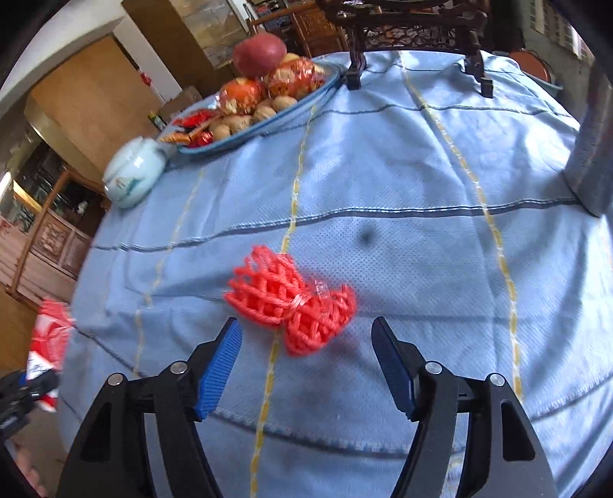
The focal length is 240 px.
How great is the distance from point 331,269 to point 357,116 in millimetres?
198

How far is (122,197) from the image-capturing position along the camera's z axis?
0.297 metres

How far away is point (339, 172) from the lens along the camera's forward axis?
0.199 m

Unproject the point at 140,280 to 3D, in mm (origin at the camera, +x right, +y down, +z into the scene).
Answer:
(-200, 23, 229)

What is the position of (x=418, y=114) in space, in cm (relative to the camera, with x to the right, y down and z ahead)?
(12.6, -16.7, 20.8)

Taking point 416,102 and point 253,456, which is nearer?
point 253,456

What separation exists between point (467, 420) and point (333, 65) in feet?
1.610

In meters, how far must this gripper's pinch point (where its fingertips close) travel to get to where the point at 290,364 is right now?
0.031

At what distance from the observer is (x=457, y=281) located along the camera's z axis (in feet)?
0.412

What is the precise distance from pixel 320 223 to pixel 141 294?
0.698 feet

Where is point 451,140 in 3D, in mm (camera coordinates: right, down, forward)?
(141, -119, 178)

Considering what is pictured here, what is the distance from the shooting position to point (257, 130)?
261 millimetres

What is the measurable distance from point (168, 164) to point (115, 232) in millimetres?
163

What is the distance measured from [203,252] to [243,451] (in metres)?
0.173

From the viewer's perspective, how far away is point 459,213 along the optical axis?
144 mm

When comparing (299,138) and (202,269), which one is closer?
(202,269)

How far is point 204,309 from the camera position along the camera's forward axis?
6.99 inches

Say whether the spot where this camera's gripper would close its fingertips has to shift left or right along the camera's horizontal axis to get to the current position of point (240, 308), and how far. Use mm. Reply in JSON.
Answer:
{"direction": "left", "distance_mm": 40}

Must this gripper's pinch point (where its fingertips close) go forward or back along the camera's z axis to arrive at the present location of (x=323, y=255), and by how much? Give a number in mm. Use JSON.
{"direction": "forward", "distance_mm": 35}

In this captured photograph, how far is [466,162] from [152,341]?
0.334 m

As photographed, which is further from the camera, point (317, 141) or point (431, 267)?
point (317, 141)

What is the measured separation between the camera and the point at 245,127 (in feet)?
0.885

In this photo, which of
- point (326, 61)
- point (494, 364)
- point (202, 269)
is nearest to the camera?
point (494, 364)

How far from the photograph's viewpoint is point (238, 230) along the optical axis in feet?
0.670

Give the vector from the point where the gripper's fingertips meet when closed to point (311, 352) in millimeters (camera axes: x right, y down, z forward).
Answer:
(1, 14, -5)

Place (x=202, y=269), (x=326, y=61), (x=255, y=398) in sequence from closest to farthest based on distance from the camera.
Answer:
1. (x=255, y=398)
2. (x=202, y=269)
3. (x=326, y=61)

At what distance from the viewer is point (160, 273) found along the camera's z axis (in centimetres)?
21.9
